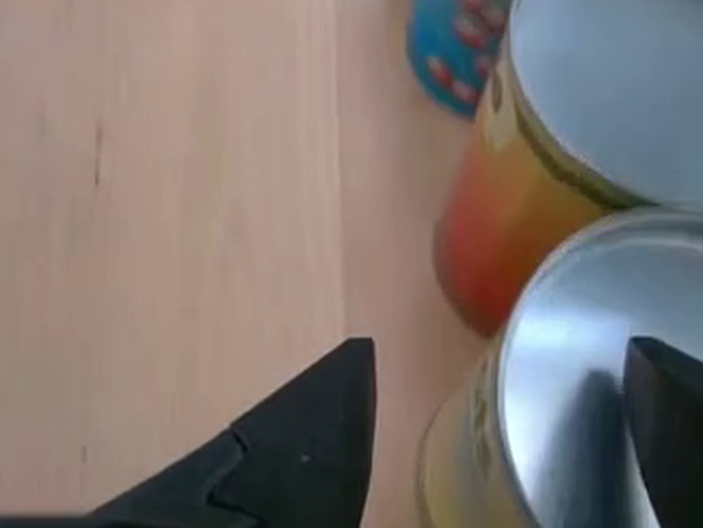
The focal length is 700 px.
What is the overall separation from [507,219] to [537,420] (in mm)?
61

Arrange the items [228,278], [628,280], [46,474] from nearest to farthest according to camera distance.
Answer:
1. [628,280]
2. [46,474]
3. [228,278]

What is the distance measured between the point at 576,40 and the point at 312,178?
0.111m

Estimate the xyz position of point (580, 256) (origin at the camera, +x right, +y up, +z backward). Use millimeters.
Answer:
(38, 1, -112)

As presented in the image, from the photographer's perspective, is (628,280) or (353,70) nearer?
(628,280)

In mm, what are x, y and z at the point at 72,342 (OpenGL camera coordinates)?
(-75, -22, -202)

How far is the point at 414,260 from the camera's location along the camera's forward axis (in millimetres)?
215

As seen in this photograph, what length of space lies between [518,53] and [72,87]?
16.2 cm

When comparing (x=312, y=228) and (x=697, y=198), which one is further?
(x=312, y=228)

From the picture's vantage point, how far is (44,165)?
224mm

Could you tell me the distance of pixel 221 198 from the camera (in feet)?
0.727

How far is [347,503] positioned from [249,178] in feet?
0.496

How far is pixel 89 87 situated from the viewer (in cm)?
23.6

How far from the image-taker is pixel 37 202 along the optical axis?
21.9 cm

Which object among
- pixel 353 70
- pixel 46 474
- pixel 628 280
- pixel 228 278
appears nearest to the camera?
pixel 628 280

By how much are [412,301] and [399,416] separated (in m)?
0.034

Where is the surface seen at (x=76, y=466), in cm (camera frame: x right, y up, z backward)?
(-6.9, -5.2, -18.9)

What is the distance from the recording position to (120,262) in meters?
0.212

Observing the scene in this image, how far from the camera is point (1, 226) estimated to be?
0.707 feet

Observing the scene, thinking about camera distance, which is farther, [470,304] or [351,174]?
[351,174]

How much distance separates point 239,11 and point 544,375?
19.3 centimetres

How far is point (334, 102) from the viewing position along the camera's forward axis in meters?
0.237

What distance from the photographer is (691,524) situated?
8.0 cm
